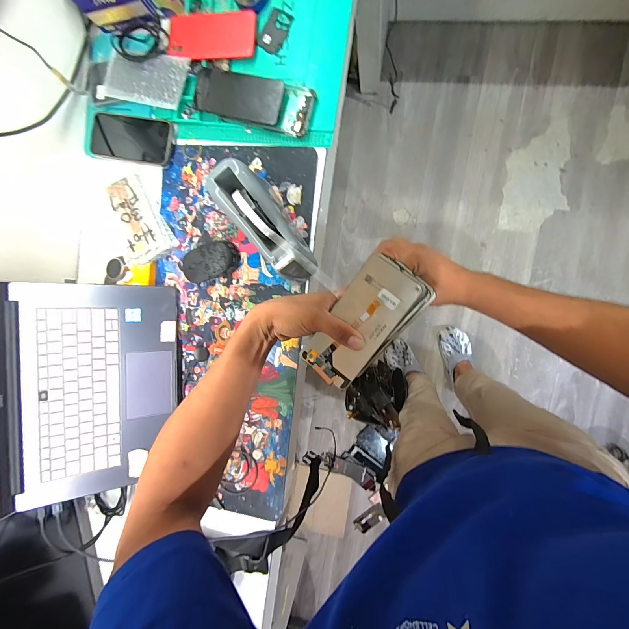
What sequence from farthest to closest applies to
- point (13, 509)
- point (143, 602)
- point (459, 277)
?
point (13, 509), point (459, 277), point (143, 602)

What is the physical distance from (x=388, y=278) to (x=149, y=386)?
1.510ft

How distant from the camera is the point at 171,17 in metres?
0.570

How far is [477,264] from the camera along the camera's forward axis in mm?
1195

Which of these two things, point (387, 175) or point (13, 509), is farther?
point (387, 175)

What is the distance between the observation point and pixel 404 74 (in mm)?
1261

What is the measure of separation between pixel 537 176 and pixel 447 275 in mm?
1133

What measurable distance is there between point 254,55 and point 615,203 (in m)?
1.333

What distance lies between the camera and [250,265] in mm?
564

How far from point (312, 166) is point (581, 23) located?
1397 millimetres

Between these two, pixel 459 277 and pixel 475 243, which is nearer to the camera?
pixel 459 277

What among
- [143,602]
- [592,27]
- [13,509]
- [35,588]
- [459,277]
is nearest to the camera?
[143,602]

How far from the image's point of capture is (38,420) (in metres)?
0.479

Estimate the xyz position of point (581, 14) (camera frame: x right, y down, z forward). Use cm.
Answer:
(96.2, -107.8, 110.1)

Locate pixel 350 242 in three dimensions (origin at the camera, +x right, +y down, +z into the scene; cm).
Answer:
(15.5, -30.6, 130.7)

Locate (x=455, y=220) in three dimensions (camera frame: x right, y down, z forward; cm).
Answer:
(55.8, -37.2, 121.3)

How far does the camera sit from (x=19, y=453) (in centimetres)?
47.4

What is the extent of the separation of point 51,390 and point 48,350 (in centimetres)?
6.3

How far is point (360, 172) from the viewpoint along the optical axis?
4.177 ft

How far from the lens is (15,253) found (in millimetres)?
540

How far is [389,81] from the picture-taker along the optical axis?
4.074 ft

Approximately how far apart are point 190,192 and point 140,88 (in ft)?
0.679
